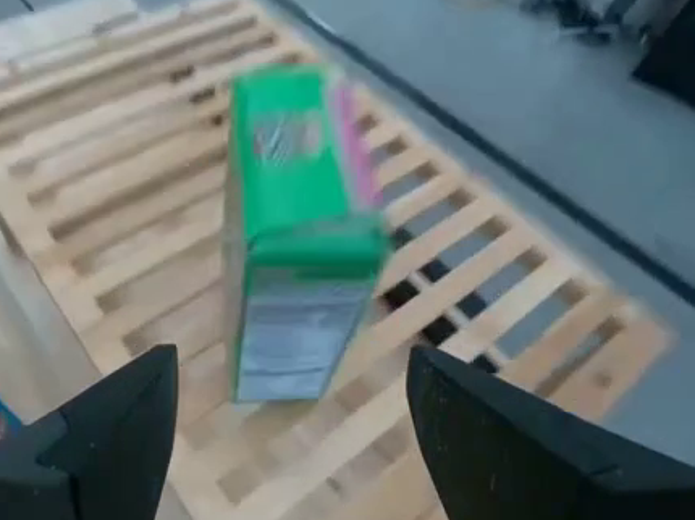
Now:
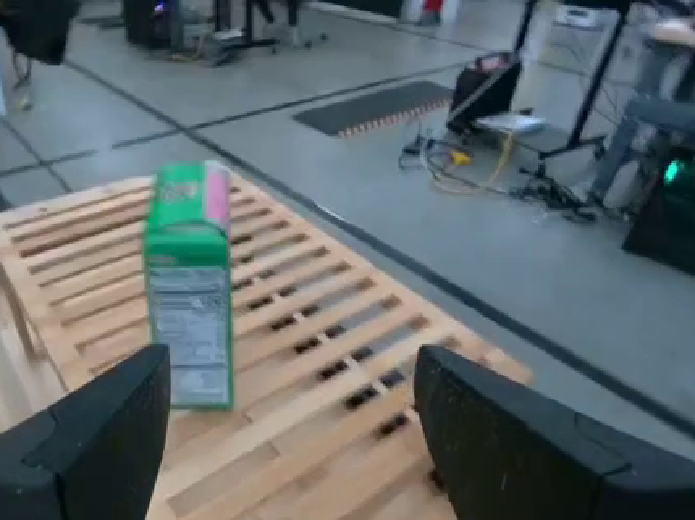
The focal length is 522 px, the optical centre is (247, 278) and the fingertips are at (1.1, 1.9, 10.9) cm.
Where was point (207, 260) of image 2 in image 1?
[348, 274]
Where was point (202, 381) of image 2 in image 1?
[295, 384]
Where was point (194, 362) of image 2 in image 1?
[291, 369]
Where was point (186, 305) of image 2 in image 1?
[299, 320]
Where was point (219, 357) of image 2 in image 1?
[325, 362]
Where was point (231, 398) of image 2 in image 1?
[324, 391]
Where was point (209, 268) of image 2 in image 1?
[349, 284]
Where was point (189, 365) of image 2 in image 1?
[283, 372]
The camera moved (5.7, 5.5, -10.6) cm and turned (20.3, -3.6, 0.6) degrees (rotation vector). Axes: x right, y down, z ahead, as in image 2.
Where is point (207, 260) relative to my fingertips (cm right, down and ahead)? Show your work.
Same point in image 1: (348, 274)
Lens distortion: small
With the camera's turn undone = (348, 274) rotated by (-20.3, 3.6, -0.6) degrees = (391, 467)
Parallax in y = 467 − 260 = 207 px
Pixels from centre = 467 − 278 = 189 px
Depth = (focal length × move down − pixels from centre × move ahead) / parallax = (522 × 5.5 − 189 × (-10.6)) / 207 = (2871 − (-2003.4)) / 207 = 4874.4 / 207 = 23.5 cm
Right of the camera = (x − centre x) × depth / focal length = (207 − 247) × 23.5 / 522 = -1.8 cm
Down from the camera = (y − centre y) × depth / focal length = (260 − 278) × 23.5 / 522 = -0.8 cm
From the fingertips = (right, down, depth) − fingertips = (-1.8, -0.8, 23.5) − (1.1, 1.9, 10.9) = (-2.9, -2.7, 12.6) cm
Would the fingertips close on that exact spot? no
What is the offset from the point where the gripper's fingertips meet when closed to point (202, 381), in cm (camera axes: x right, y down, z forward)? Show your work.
Same point in image 1: (295, 384)
Lens distortion: small
With the camera's turn undone = (295, 384) rotated by (-20.3, 3.6, -0.6) degrees = (341, 603)
Parallax in y = 603 − 381 = 222 px
Pixels from centre = 603 − 278 = 325 px
Depth = (focal length × move down − pixels from centre × move ahead) / parallax = (522 × 5.5 − 325 × (-10.6)) / 222 = (2871 − (-3445)) / 222 = 6316 / 222 = 28.5 cm
Right of the camera = (x − centre x) × depth / focal length = (202 − 247) × 28.5 / 522 = -2.5 cm
Down from the camera = (y − centre y) × depth / focal length = (381 − 278) × 28.5 / 522 = 5.6 cm
From the fingertips = (right, down, depth) − fingertips = (-2.5, 5.6, 28.5) − (1.1, 1.9, 10.9) = (-3.6, 3.7, 17.6) cm
Would the fingertips close on that exact spot? no
